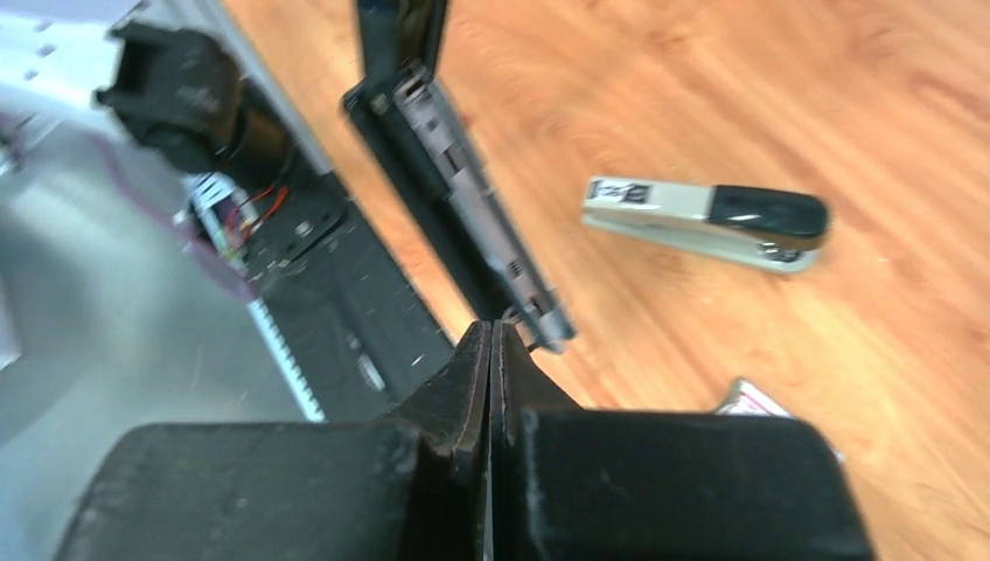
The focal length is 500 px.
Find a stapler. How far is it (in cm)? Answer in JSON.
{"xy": [758, 227], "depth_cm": 28.6}
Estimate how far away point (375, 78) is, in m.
0.169
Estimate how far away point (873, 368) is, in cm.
30.3
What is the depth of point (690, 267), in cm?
34.6
